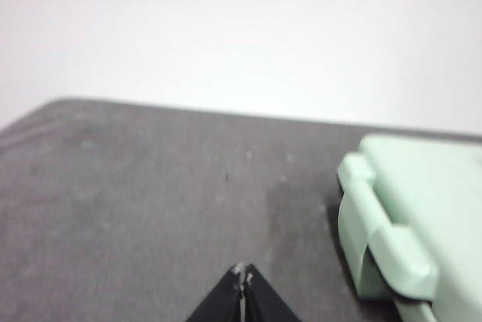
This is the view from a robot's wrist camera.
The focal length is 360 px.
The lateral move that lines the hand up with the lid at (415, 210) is 12.6 cm to the right.
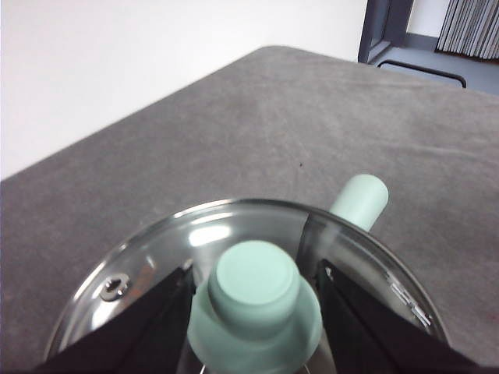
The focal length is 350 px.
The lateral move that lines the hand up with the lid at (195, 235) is 3.5 cm to the left.
